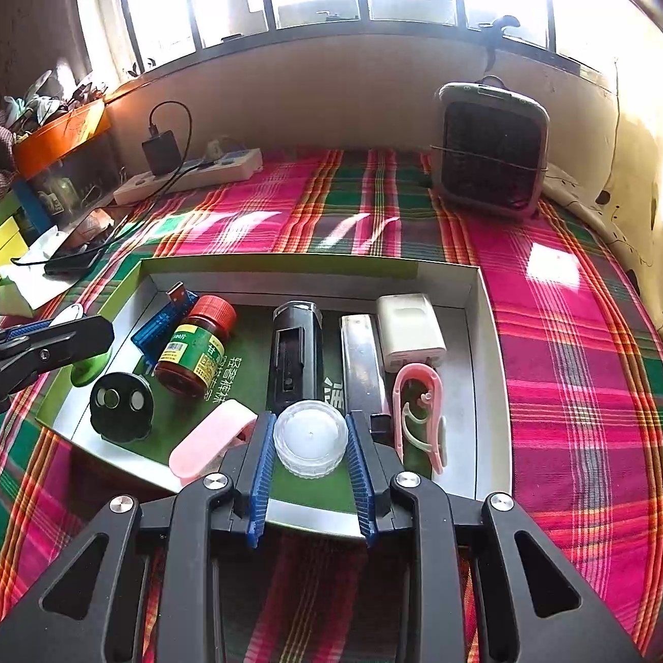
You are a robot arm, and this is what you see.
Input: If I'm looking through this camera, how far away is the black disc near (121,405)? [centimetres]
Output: About 15.2 cm.
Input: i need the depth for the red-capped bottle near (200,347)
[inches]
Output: About 6.3 in.
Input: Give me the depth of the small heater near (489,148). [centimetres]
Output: About 21.0 cm.
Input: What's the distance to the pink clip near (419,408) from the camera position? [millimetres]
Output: About 134 mm.
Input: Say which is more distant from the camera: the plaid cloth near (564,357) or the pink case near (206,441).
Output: The plaid cloth.
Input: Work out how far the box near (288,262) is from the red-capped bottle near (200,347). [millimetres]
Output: About 77 mm.
